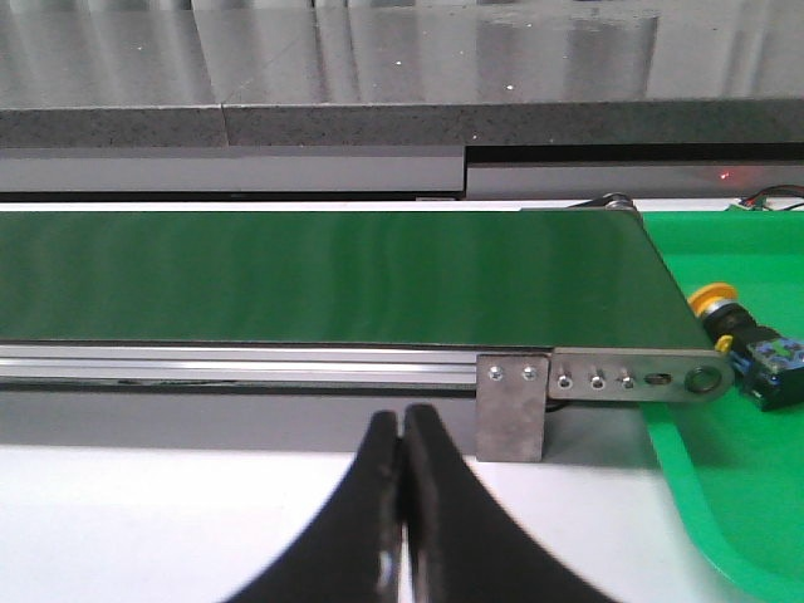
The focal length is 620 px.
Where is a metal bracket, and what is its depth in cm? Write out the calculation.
Pixel: (514, 405)
Endpoints: (476, 406), (545, 408)
Apparent size = √((545 - 476)² + (408 - 406)²) = 69 px
Physical size ≈ 3.3 cm
Distance from the camera = focal length · physical size / apparent size = 620 · 3.3 / 69 = 29.7 cm
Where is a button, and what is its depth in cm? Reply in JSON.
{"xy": [750, 343], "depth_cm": 34.6}
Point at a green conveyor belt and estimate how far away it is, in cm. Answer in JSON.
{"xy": [328, 278], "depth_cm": 34.9}
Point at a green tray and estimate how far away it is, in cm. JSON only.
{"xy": [729, 504], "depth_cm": 29.2}
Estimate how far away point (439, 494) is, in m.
0.08
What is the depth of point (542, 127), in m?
0.55
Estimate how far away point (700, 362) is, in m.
0.28
